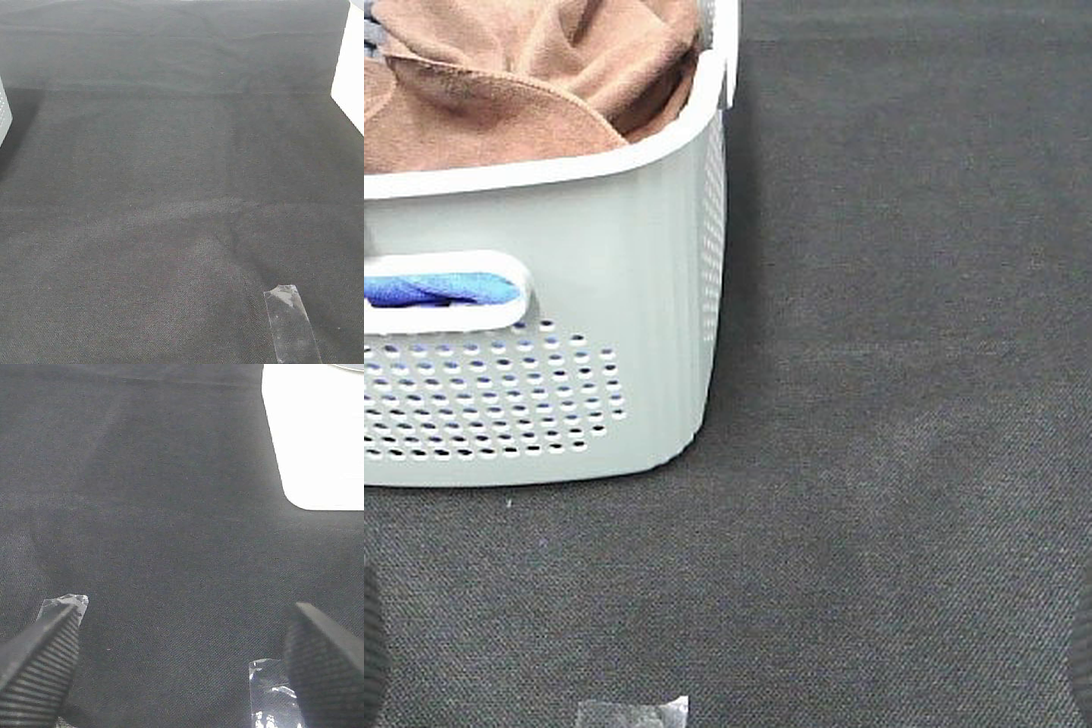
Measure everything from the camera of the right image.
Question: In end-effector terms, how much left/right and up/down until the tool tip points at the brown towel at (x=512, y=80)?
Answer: 0.102 meters to the left, 0.060 meters up

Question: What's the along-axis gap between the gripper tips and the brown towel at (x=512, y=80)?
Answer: ~0.361 meters

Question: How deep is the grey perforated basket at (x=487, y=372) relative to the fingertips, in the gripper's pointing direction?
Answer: ~0.227 meters

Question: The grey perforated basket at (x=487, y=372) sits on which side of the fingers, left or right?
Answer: left

